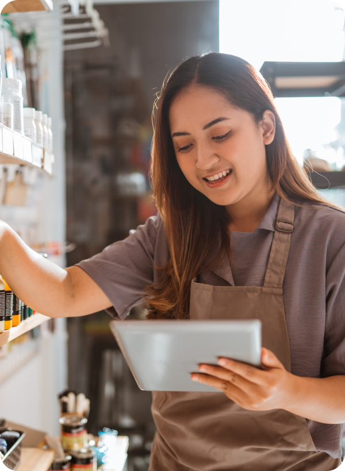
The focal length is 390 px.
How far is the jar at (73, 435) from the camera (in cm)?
169.6
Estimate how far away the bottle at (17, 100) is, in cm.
98.5
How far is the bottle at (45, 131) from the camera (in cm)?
126.1
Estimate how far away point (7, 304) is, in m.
1.00
